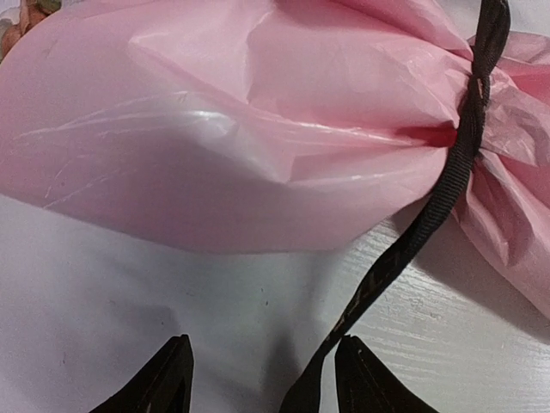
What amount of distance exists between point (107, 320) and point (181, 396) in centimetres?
6.9

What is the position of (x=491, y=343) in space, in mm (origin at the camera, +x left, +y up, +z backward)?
(-110, -70, -103)

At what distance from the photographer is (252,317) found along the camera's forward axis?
11.9 cm

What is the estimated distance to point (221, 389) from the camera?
114mm

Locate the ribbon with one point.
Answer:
(430,206)

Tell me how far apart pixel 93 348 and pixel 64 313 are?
26 mm

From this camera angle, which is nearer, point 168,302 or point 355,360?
point 355,360

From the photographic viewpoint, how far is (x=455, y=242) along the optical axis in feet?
0.375

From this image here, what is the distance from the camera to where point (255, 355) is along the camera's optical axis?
0.378 feet

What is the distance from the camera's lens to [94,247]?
0.433 ft

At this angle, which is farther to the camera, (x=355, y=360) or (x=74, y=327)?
(x=74, y=327)

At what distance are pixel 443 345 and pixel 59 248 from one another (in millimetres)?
203

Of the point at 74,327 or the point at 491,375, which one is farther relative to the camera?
the point at 74,327

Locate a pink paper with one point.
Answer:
(257, 137)

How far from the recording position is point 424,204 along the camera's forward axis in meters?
0.119

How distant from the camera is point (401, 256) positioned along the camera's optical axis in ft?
0.329

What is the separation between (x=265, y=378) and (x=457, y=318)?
0.092 metres

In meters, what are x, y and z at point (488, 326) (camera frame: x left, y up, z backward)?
(-0.107, -0.061, -0.105)

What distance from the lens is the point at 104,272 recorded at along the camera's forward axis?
129 millimetres
